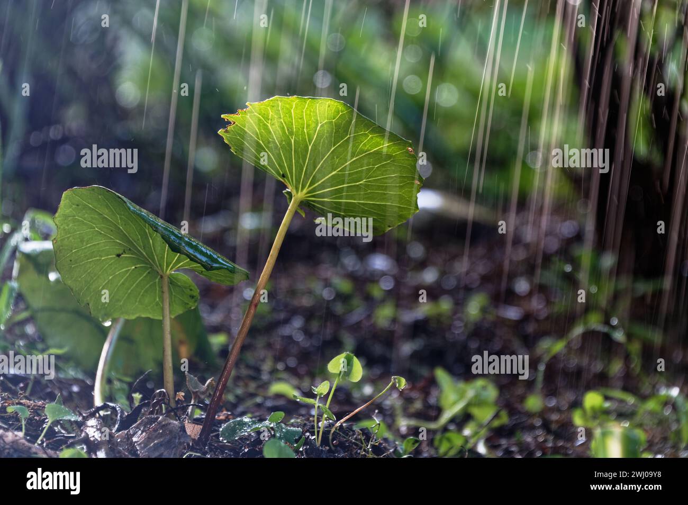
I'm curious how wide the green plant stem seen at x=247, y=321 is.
0.4 cm
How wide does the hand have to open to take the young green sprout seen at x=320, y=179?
10.7 cm
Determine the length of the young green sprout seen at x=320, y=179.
18.7 cm
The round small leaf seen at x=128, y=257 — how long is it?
10.2 cm
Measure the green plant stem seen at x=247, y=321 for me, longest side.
14.0 cm
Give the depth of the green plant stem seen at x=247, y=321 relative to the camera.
46.7 cm
